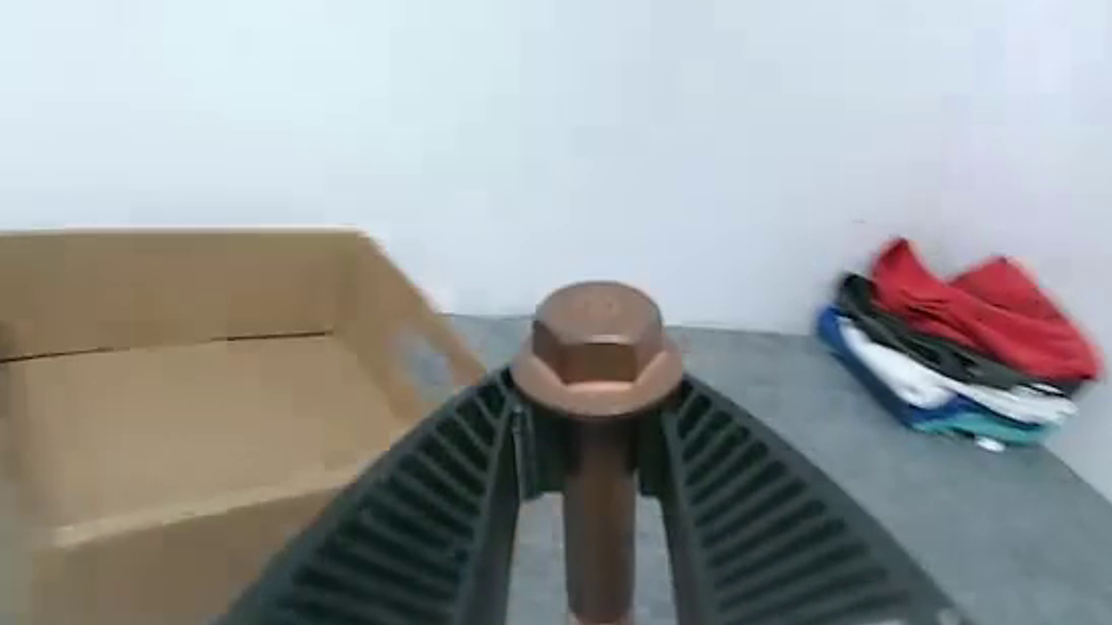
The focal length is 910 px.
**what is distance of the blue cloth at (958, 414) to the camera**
Approx. 0.729 metres

